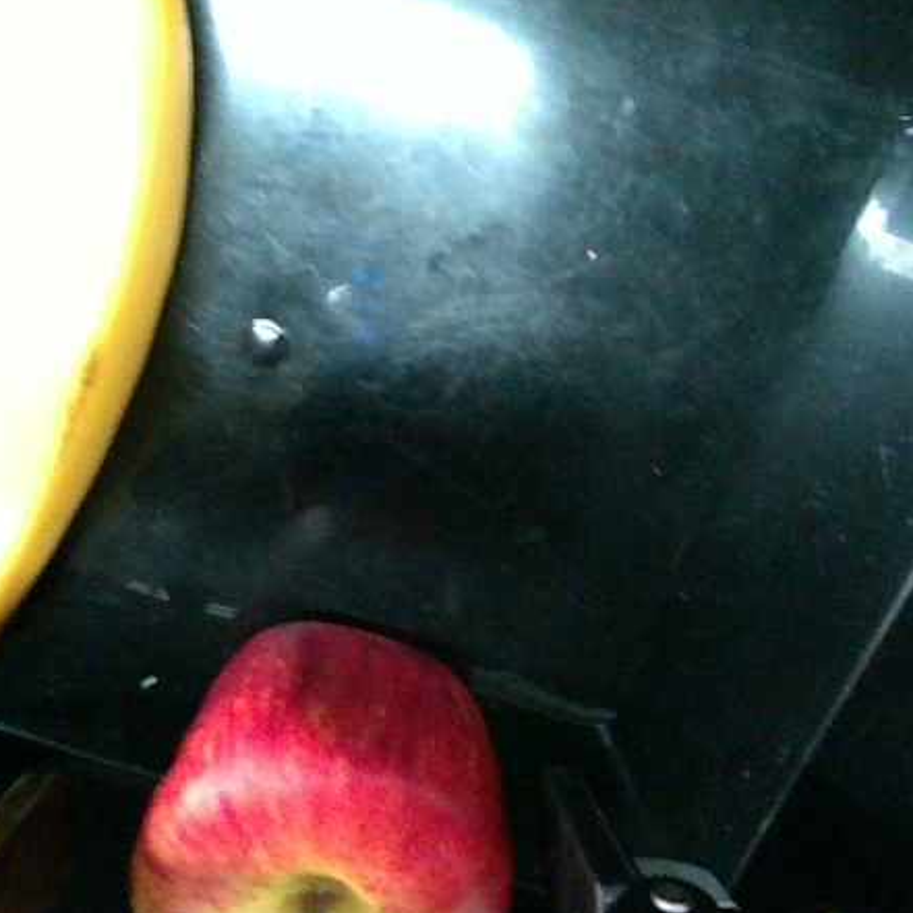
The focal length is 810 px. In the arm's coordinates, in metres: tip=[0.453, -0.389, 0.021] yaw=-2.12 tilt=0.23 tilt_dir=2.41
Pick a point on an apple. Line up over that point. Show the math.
Apple: at (321, 829)
Spot straight below the gripper: (308, 788)
Gap right in the picture ≈ 0.007 m
Gap up in the picture ≈ 0.022 m, after correcting for the viewing angle (in raw pixels, the point is below the landing spot)
Picture right, in the arm's axes = (cos(yaw), sin(yaw)) = (cos(-2.12), sin(-2.12)) = (-0.522, -0.853)
Picture up, in the arm's axes = (-sin(yaw), cos(yaw)) = (0.853, -0.522)
Move = gap right × picture right + gap up × picture up = 0.007 × (-0.522, -0.853) + 0.022 × (0.853, -0.522) = (0.015, -0.017) m
New position = tip + move = (0.453, -0.389) + (0.015, -0.017) = (0.468, -0.406) m
Length of the move = √(0.015² + (-0.017)²) = 0.023 m
Lined up already (within 0.02 m)? 0.023 ≥ 0.02, so no
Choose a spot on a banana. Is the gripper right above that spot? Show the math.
Banana: at (65, 77)
Spot straight below the gripper: (308, 788)
Gap right in the picture ≈ -0.030 m
Gap up in the picture ≈ 0.132 m
Picture right, in the arm's axes = (cos(yaw), sin(yaw)) = (cos(-2.12), sin(-2.12)) = (-0.522, -0.853)
Picture up, in the arm's axes = (-sin(yaw), cos(yaw)) = (0.853, -0.522)
Move = gap right × picture right + gap up × picture up = -0.030 × (-0.522, -0.853) + 0.132 × (0.853, -0.522) = (0.128, -0.043) m
New position = tip + move = (0.453, -0.389) + (0.128, -0.043) = (0.581, -0.432) m
Length of the move = √(0.128² + (-0.043)²) = 0.135 m
Lined up (within 0.02 m)? 0.135 ≥ 0.02, so no
